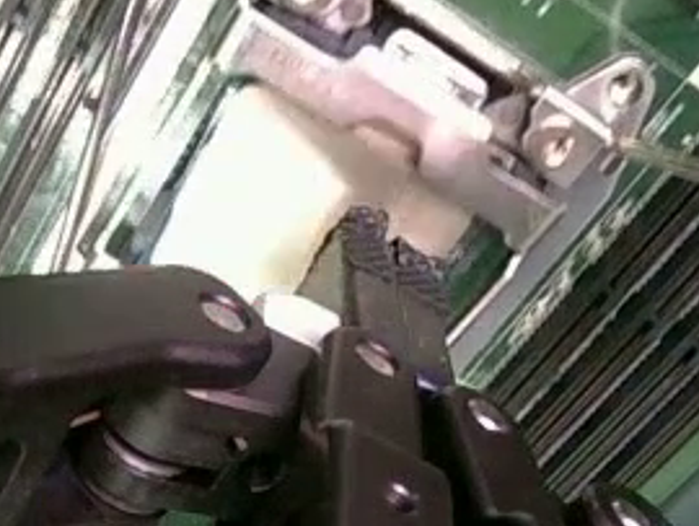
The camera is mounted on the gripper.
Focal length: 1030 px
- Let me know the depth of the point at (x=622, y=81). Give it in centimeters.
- Roughly 17 cm.
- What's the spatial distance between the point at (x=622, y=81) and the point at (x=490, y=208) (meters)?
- Roughly 0.03 m.
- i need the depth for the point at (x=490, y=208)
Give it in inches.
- Roughly 6 in.
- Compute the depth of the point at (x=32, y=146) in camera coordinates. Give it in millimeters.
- Roughly 167 mm.
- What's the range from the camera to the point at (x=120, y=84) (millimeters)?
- Roughly 164 mm.
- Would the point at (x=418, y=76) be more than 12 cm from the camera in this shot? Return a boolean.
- True
